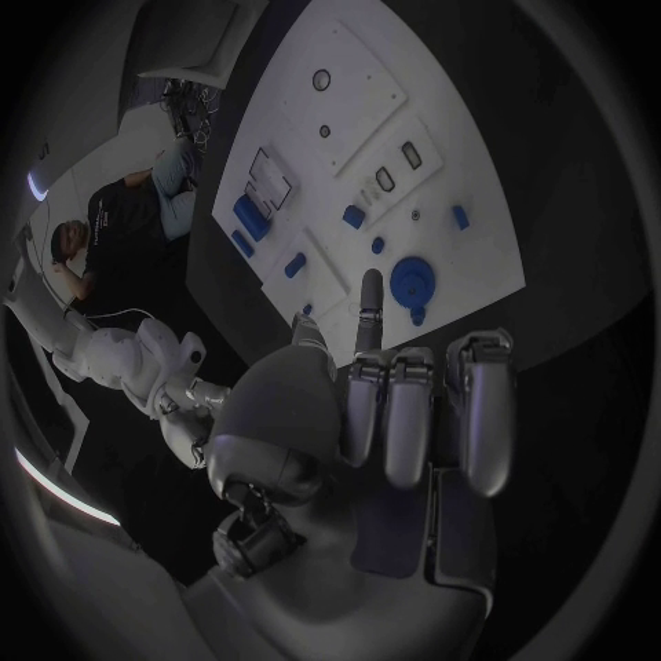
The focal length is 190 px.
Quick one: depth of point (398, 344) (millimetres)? 297 millimetres
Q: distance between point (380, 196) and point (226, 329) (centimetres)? 54.1 centimetres
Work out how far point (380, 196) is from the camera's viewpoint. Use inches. 7.4 inches
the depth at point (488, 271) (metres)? 0.178 metres
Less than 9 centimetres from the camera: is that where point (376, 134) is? Nope
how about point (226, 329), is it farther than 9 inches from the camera Yep
